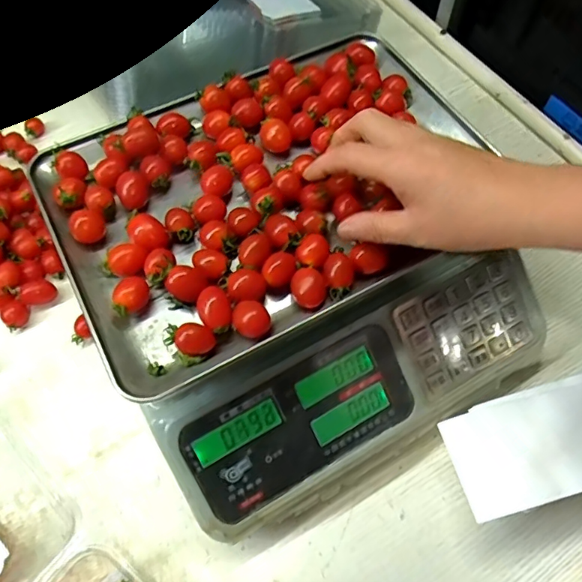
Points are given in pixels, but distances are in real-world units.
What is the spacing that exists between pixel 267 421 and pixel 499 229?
20.8cm

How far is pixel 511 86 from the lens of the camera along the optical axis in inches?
24.47

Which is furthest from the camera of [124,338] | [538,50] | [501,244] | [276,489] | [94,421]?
[538,50]

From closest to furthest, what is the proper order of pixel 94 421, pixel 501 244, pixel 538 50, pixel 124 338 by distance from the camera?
pixel 501 244
pixel 124 338
pixel 94 421
pixel 538 50

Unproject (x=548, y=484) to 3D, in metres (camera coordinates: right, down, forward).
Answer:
(0.185, 0.138, 0.355)

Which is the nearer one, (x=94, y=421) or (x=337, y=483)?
(x=337, y=483)

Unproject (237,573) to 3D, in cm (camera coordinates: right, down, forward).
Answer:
(-4.1, 21.8, 38.3)

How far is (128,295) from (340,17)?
0.475 metres

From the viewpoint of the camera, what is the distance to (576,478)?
1.180 feet

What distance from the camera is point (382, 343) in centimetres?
39.2

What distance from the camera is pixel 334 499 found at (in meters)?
0.391

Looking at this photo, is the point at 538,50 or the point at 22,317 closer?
the point at 22,317

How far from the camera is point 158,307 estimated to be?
0.356 m

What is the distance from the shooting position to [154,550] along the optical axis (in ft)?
1.291

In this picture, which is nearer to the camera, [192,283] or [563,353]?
[192,283]

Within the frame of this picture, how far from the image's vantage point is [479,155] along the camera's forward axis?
0.986 feet

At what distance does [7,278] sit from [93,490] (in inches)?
8.61

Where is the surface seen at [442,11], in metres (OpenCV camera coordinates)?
(0.203, -0.375, 0.665)

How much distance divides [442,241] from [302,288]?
0.097m

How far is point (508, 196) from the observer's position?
288mm

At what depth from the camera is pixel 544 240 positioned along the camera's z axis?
0.941 ft

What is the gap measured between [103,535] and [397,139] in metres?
0.373

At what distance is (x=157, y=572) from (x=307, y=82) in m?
0.419
